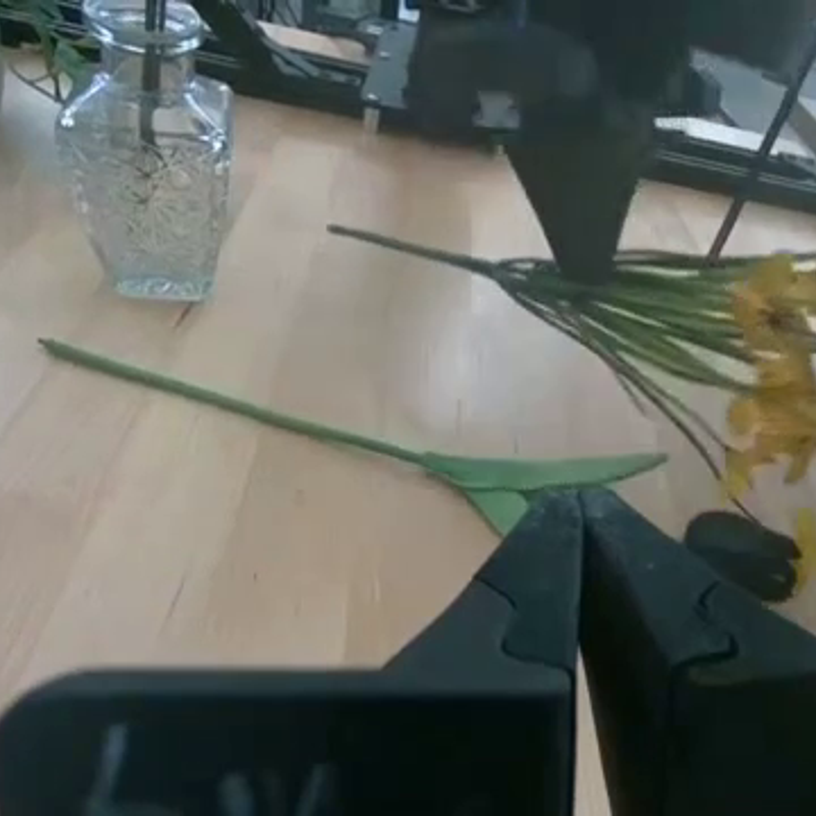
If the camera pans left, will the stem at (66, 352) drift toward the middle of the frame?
Yes
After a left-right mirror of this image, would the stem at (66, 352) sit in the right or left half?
Right
